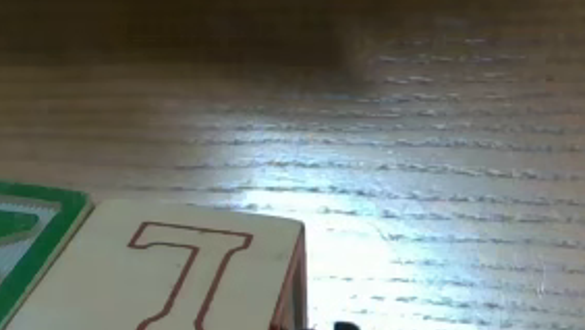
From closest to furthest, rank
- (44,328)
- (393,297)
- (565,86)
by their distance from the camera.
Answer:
(44,328), (565,86), (393,297)

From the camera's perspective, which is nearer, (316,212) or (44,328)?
(44,328)

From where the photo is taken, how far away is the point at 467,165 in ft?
0.473

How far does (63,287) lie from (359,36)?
8.3 centimetres

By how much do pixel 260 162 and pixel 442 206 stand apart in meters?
0.042

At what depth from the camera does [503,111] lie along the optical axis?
13.9 cm

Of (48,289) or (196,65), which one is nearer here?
(48,289)

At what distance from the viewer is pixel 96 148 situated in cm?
16.2

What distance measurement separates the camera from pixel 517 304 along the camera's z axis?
151mm

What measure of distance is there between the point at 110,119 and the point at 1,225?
68mm

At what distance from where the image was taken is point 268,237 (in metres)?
0.090

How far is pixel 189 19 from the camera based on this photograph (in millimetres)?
148

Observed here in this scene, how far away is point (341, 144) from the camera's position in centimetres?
14.9

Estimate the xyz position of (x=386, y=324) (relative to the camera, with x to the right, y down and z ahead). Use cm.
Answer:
(2.2, 3.7, 15.9)

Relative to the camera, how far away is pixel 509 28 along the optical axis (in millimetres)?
134

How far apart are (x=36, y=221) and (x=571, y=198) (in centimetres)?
10.6

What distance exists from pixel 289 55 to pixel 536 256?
7.0 cm

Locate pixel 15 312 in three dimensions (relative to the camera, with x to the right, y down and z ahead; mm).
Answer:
(-33, 18, 82)

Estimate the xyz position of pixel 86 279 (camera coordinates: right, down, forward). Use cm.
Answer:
(-2.6, 1.4, 8.5)

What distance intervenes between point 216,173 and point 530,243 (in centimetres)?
7.2

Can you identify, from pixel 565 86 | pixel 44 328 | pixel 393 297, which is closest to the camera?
pixel 44 328

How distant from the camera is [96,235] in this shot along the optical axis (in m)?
0.091

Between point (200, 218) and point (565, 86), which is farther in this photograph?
point (565, 86)
